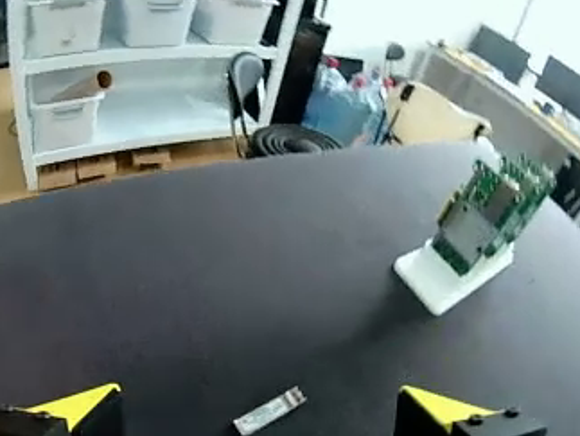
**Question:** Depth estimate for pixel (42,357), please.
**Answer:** 221 millimetres.

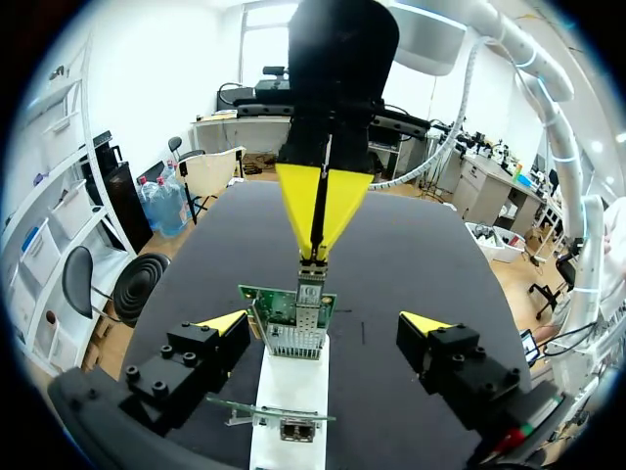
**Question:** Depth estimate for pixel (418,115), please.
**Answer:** 2237 millimetres.

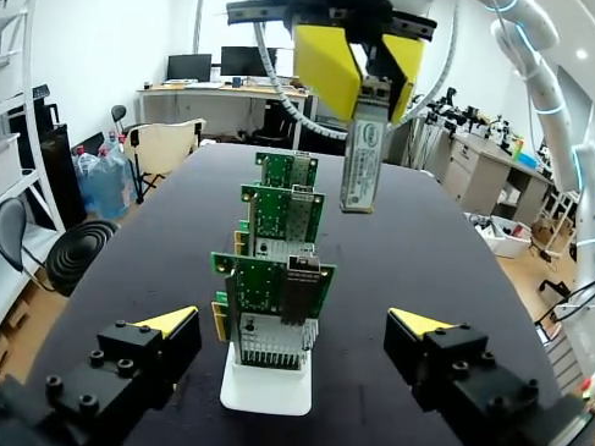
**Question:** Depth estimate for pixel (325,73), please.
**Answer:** 83 millimetres.

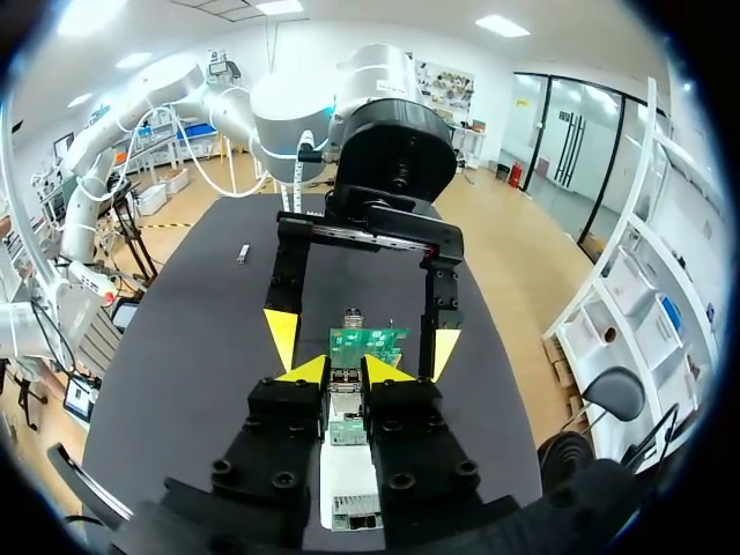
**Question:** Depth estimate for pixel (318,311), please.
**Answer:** 387 millimetres.

